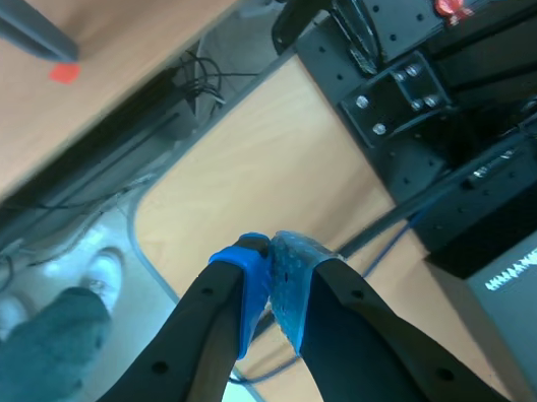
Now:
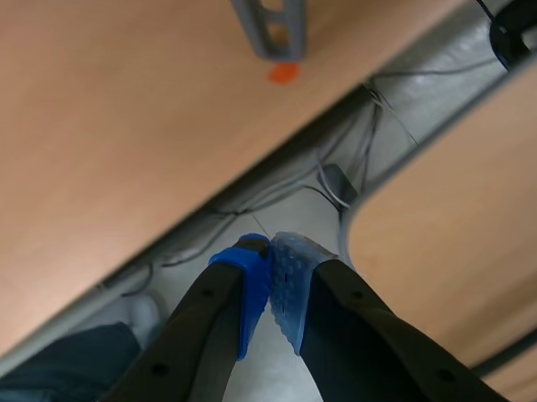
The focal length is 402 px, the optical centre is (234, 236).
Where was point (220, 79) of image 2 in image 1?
[3, 76]
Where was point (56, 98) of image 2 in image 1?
out of view
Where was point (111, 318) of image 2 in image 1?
out of view
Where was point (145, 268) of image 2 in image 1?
[4, 269]
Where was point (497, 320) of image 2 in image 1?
hidden
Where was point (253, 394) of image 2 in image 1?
hidden
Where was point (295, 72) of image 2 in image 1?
[76, 72]
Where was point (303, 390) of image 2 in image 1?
hidden
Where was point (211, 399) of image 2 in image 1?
on the gripper
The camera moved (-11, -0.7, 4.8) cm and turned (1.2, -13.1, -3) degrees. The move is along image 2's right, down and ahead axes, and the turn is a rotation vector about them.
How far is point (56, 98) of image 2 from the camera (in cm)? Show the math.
In image 1: out of view, so can't triangulate
Estimated depth: about 41.1 cm
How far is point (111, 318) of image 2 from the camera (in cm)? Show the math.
In image 1: out of view, so can't triangulate
Estimated depth: about 125.4 cm
